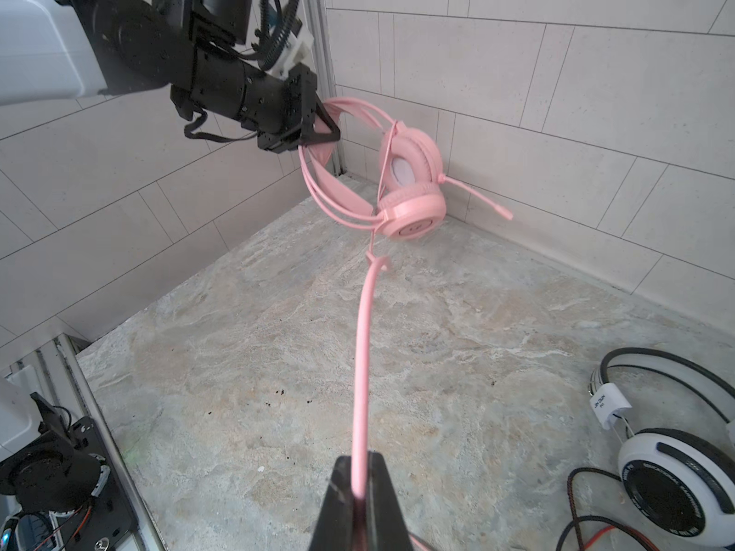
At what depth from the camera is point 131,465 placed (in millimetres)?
415

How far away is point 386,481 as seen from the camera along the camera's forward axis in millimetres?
74

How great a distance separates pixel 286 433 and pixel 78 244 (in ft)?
1.629

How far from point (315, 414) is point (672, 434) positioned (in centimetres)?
41.6

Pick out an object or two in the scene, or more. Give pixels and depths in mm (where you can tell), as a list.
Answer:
- white-and-black headset (680, 476): 293 mm
- pink headset (411, 200): 421 mm
- pink cable (360, 373)
- floor (459, 334): 518 mm

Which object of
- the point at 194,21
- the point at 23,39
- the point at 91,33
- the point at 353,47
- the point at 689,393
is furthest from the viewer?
the point at 353,47

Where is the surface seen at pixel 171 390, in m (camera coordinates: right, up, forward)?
(-0.323, -0.177, 0.489)

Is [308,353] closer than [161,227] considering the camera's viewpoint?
Yes

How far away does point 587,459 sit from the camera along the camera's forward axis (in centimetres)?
38.5

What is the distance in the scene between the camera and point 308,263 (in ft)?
2.159

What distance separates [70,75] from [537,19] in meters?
0.549

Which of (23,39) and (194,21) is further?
(194,21)

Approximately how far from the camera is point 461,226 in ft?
2.292

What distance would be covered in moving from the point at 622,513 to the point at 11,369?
96.3cm

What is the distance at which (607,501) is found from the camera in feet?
1.166

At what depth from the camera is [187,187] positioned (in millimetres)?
652

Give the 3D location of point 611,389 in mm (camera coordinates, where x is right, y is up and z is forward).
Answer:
(300, -132, 381)

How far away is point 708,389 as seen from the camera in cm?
41.2
